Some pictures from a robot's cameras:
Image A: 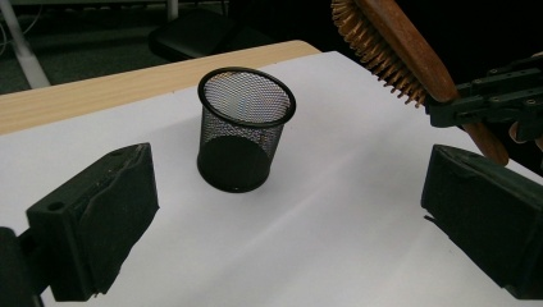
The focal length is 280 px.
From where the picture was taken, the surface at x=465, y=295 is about 273 millimeters away.
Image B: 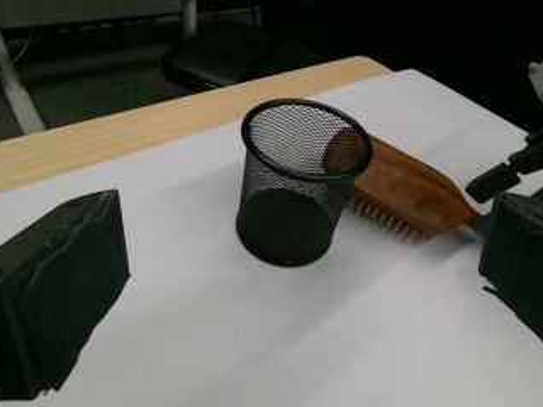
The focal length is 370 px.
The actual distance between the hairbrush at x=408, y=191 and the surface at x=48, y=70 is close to 1733 millimeters.
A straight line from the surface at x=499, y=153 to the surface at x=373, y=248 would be 259 millimeters long.
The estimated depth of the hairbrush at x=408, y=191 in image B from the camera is 308 millimeters.
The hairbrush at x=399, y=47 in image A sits 213 millimeters from the camera.
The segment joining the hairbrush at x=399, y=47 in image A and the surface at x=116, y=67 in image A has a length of 1540 millimeters.
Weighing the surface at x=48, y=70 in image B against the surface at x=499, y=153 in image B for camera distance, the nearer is the surface at x=499, y=153 in image B.
